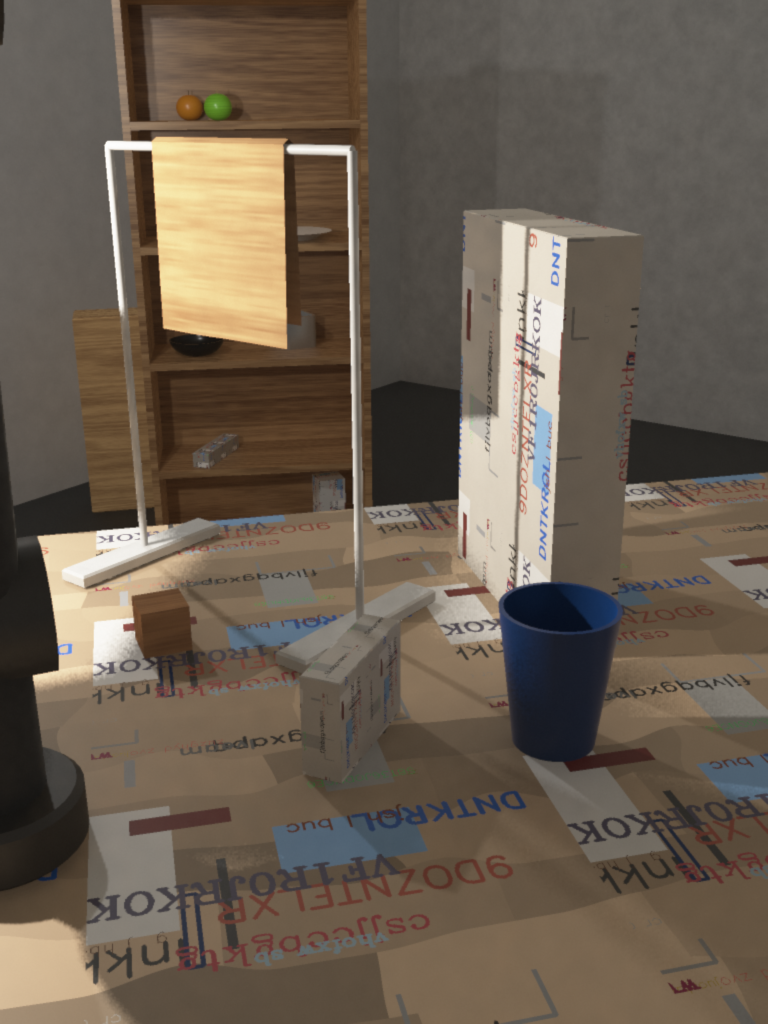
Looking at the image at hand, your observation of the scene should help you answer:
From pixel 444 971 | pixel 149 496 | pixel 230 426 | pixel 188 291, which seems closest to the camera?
pixel 444 971

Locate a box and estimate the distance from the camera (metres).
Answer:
(545, 397), 0.769 metres

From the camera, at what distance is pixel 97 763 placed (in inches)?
27.18

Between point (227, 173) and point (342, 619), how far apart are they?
1.130ft

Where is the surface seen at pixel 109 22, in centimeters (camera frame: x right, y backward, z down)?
(-82.2, -329.5, -146.6)

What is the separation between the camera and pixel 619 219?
159.56 inches

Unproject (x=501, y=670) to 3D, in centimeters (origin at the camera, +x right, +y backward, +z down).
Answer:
(8.5, -80.0, 11.5)

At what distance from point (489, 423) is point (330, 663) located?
300mm

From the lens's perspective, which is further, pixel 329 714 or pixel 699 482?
pixel 699 482

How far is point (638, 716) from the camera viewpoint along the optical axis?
738mm

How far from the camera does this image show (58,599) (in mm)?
922

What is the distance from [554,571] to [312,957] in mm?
348

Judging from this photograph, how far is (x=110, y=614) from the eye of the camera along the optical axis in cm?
89.3

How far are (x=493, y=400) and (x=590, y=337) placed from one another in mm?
150

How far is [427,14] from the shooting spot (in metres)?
4.289

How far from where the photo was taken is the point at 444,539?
41.04 inches

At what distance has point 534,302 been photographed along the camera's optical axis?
0.773 m

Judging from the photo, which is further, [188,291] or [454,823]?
[188,291]

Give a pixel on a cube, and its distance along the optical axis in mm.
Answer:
(162, 623), 817 mm
